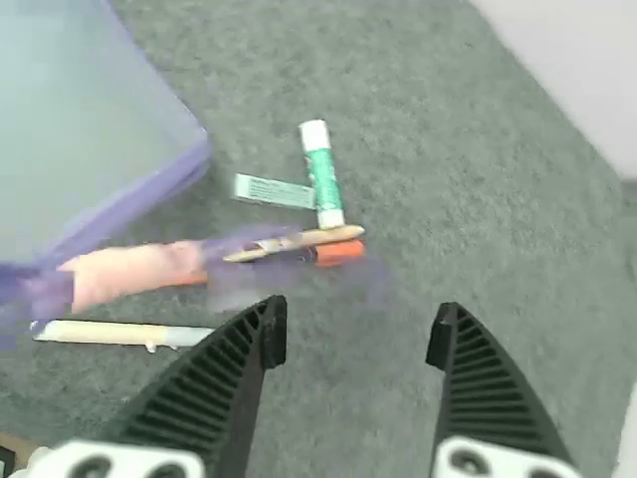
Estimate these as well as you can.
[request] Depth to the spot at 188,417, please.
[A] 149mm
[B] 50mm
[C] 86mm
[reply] [C]
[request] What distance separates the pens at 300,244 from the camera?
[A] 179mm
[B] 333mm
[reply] [B]
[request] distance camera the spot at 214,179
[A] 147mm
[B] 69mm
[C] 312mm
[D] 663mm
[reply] [C]
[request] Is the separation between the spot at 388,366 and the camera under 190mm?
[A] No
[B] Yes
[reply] [A]
